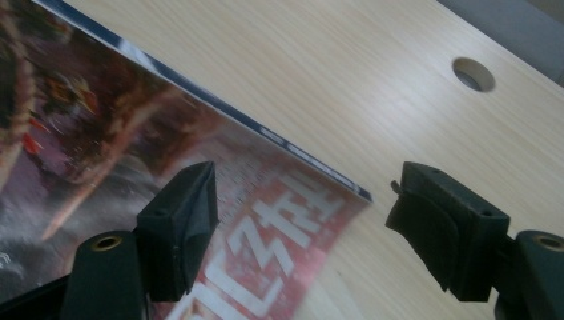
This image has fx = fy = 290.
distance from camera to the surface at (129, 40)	232 mm
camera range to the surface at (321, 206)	191 mm
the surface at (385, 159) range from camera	225 mm
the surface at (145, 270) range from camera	63 mm
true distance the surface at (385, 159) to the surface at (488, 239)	161 mm
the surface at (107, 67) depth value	119 mm
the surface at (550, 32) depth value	1488 mm
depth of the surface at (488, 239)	69 mm
